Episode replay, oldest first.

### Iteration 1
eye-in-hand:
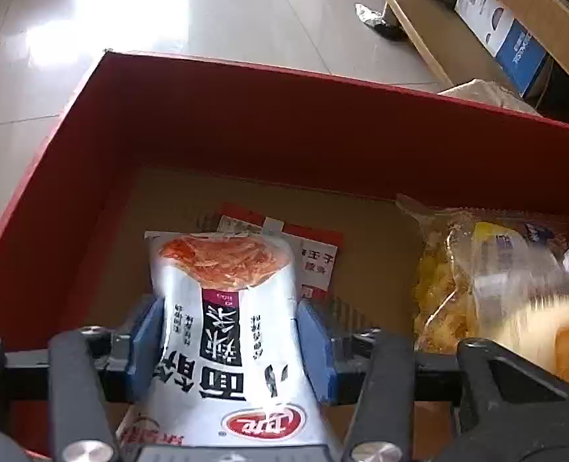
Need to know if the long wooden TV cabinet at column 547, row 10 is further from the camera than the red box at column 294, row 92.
Yes.
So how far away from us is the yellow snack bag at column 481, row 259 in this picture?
19.0 centimetres.
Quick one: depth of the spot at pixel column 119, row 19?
82.7 centimetres.
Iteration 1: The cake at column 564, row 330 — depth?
15.3 centimetres.

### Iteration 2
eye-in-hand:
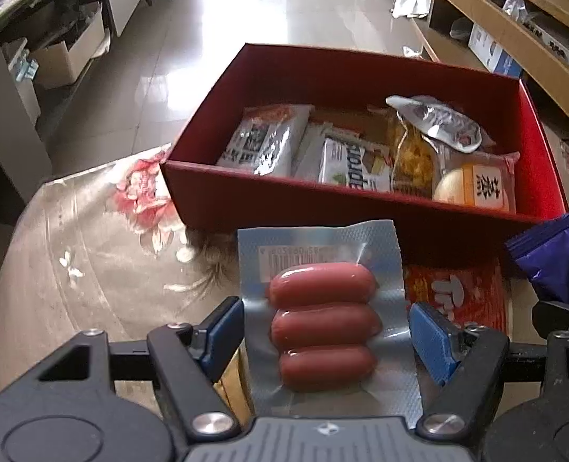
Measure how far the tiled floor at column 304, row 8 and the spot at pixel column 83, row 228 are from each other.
125.4 centimetres.
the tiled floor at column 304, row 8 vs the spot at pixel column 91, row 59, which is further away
The tiled floor at column 304, row 8.
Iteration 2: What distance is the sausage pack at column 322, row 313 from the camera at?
14.3 centimetres.
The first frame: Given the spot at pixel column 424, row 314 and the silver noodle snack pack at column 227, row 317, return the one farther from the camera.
The spot at pixel column 424, row 314.
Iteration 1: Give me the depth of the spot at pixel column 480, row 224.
20.9 centimetres.
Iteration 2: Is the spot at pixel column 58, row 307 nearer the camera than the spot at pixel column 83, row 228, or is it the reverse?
The spot at pixel column 58, row 307.
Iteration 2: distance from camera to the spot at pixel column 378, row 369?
13.8 centimetres.
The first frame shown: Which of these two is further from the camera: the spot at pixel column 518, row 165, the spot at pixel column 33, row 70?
The spot at pixel column 33, row 70.
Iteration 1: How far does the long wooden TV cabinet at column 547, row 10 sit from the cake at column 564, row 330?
41.9 centimetres.
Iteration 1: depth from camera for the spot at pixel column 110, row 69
21.2 centimetres.
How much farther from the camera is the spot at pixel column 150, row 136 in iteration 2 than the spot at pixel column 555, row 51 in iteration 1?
37.4 centimetres.
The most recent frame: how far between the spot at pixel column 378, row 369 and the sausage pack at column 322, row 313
3.0 centimetres.
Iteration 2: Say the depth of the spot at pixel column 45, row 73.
69.0 centimetres.
